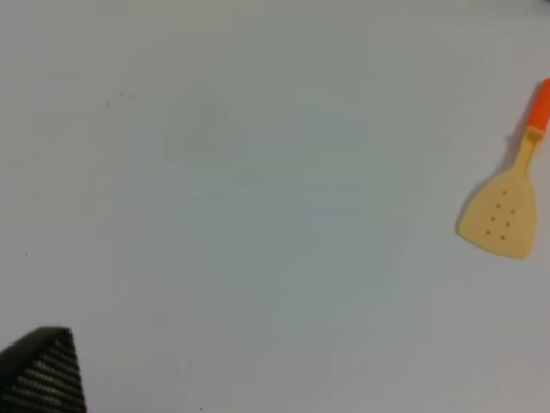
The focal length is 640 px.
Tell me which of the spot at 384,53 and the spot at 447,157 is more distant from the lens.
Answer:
The spot at 384,53.
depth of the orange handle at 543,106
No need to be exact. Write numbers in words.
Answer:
Forty-four centimetres.
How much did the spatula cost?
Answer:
Can't tell from the photo.
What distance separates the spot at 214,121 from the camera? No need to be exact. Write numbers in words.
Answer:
Forty-six centimetres.
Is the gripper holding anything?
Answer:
Nothing that can be seen.
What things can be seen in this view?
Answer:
A toy-like spatula, a pale surface, a black ridged gripper part, and a dark blur at the top right.
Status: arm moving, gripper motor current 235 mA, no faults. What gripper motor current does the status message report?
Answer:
235 mA
